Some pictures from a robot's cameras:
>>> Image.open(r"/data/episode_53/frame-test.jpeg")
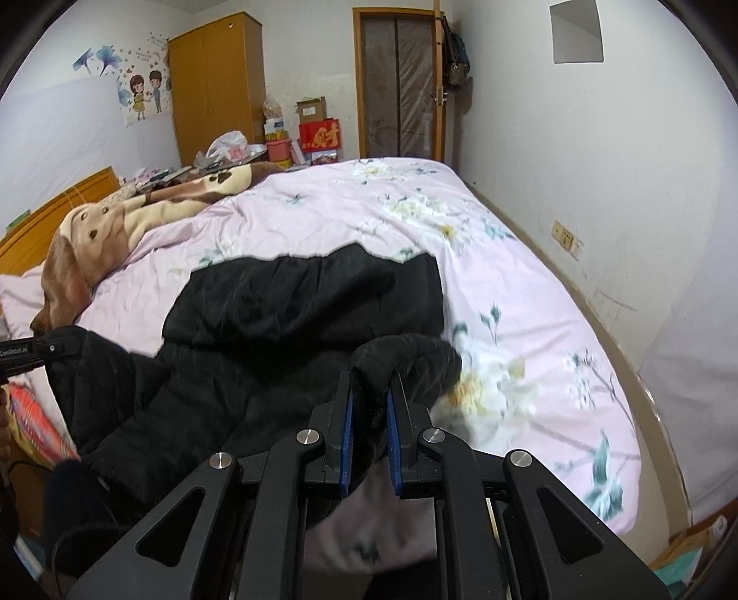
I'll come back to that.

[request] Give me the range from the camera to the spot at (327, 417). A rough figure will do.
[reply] approx. 9 cm
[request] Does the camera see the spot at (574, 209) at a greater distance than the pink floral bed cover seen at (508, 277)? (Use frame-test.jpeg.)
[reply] yes
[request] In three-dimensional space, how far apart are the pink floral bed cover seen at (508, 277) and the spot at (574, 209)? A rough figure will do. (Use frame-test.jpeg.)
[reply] approx. 95 cm
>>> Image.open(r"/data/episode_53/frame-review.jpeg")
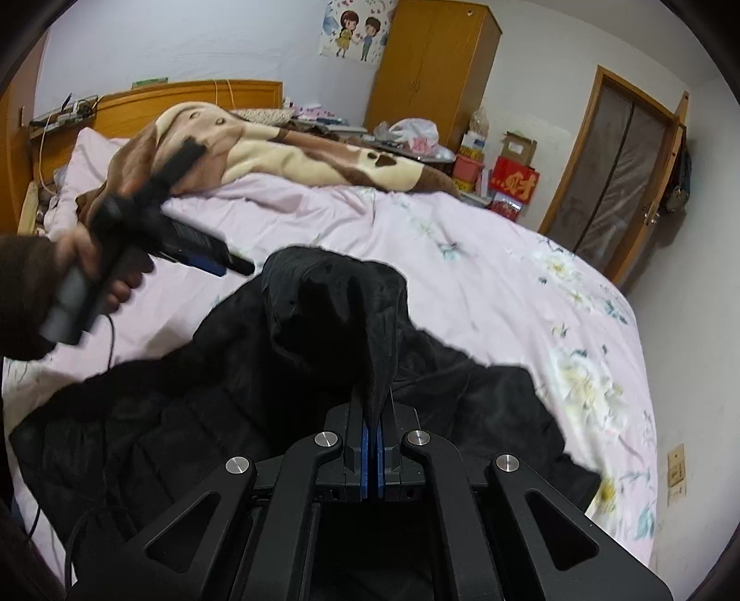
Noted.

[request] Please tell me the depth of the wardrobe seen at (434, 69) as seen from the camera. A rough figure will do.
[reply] approx. 152 cm
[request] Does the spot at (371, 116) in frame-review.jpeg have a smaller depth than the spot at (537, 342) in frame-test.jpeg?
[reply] no
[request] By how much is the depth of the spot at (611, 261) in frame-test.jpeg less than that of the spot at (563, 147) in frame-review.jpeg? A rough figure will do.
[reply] 86 cm
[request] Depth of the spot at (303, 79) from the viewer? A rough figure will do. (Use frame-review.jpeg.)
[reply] approx. 136 cm
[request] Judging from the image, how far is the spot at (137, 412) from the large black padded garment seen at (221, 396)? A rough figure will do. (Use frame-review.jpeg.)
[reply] approx. 10 cm
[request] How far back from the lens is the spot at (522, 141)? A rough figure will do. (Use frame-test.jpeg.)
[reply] approx. 127 cm
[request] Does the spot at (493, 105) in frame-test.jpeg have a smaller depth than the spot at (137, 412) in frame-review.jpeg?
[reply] no
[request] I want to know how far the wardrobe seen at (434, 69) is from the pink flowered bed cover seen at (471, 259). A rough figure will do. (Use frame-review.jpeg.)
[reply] approx. 193 cm
